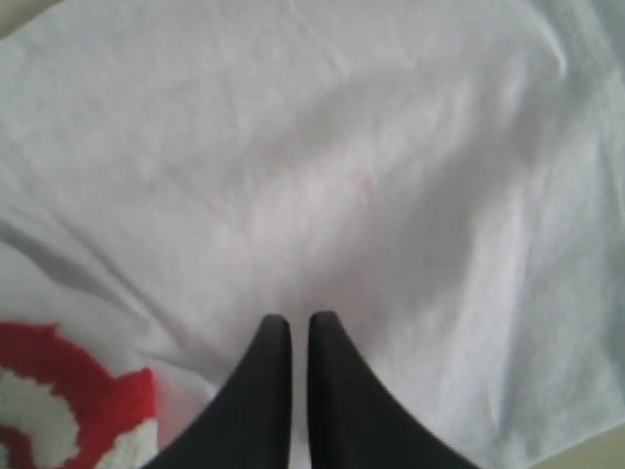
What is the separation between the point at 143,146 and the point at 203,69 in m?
0.028

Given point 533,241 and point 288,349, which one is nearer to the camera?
point 288,349

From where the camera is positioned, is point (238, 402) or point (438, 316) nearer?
point (238, 402)

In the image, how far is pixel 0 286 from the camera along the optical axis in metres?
0.149

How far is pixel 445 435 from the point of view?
157 millimetres

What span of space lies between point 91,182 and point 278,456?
0.362ft

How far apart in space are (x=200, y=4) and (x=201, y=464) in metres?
0.124

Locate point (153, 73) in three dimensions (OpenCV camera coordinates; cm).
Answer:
(-4.5, -4.6, 15.0)

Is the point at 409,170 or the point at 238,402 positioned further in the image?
the point at 409,170

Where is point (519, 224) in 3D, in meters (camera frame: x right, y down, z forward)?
(0.056, -0.003, 0.149)

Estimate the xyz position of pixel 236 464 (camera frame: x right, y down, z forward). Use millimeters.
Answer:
(-9, 27, 65)

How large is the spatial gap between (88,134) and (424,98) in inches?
3.73

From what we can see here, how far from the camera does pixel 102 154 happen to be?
15.2 cm

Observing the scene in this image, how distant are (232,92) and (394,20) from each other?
48 mm

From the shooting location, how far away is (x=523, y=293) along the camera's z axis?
0.152m

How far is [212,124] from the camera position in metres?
0.151

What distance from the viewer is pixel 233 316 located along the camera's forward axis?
0.155 metres

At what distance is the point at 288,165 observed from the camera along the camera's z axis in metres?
0.151

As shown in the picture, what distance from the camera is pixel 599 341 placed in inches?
5.99

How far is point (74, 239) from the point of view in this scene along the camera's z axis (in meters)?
0.152

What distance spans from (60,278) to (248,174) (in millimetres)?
60
